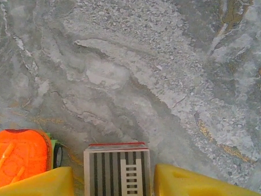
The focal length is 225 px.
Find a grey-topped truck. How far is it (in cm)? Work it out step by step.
Position in the image: (118, 191)
Edge pixels: (84, 187), (151, 184)
Span in pixels = sqrt((151 - 84)^2 + (187 - 184)^2) = 67 px
True span ≈ 2.5 cm
Depth = focal length * true span / span in pixels = 225 * 2.5 / 67 = 8.4 cm
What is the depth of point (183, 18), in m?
0.135
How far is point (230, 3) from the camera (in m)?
0.135
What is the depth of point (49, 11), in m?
0.139
